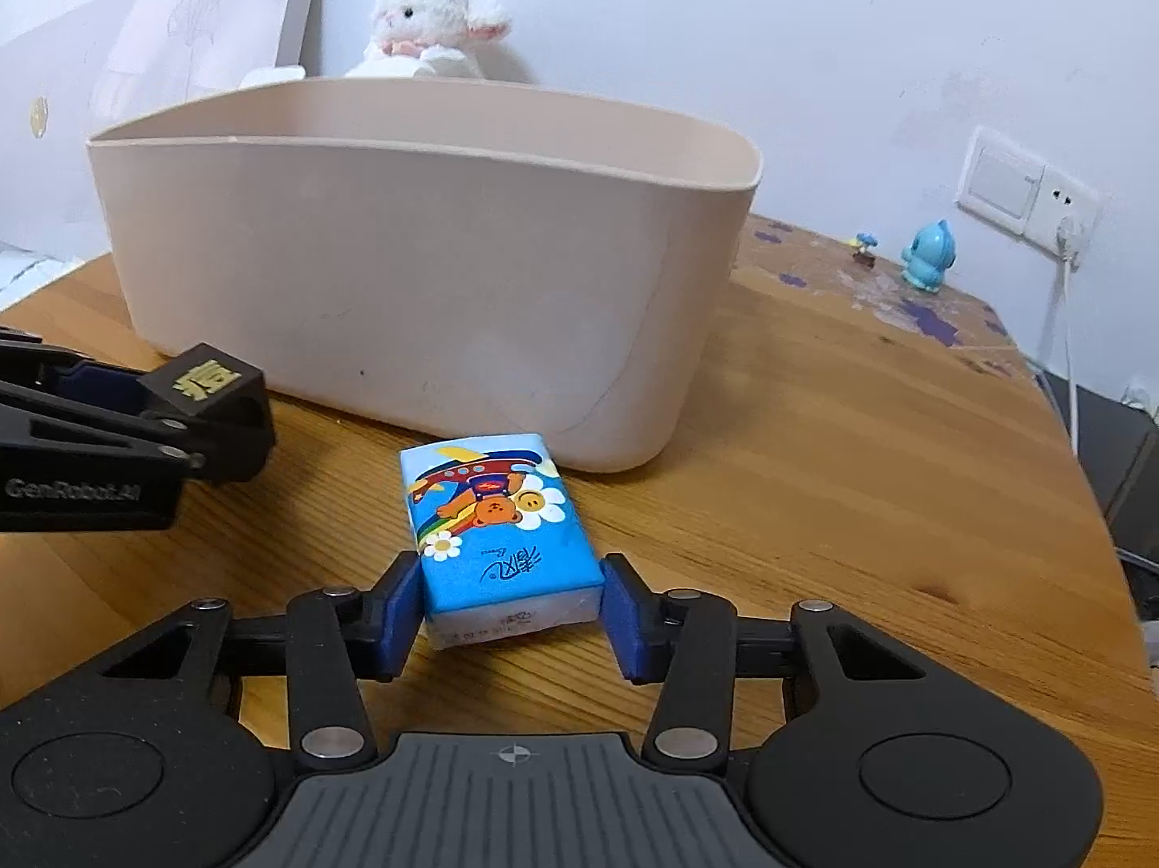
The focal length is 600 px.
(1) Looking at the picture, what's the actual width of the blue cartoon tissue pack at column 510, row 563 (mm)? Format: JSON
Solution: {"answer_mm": 40}
